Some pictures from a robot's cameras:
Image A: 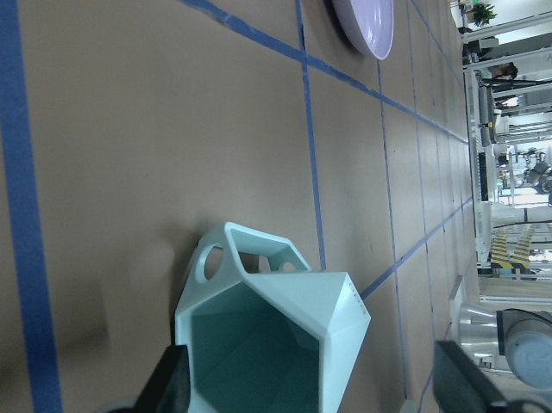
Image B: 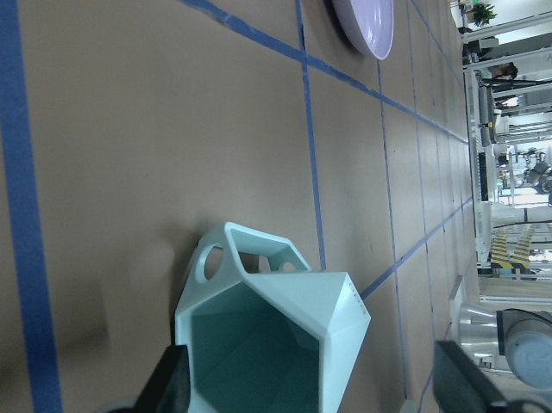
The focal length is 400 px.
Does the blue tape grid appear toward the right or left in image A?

Left

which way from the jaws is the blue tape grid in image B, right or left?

Left

